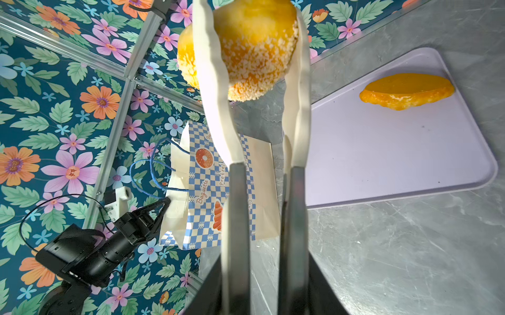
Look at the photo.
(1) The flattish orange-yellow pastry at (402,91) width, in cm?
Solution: 6.7 centimetres
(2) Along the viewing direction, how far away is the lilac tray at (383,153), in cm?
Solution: 37.2 centimetres
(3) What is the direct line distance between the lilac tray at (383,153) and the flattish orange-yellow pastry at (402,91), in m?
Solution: 0.118 metres
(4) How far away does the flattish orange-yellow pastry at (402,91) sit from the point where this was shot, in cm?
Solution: 32.6 centimetres
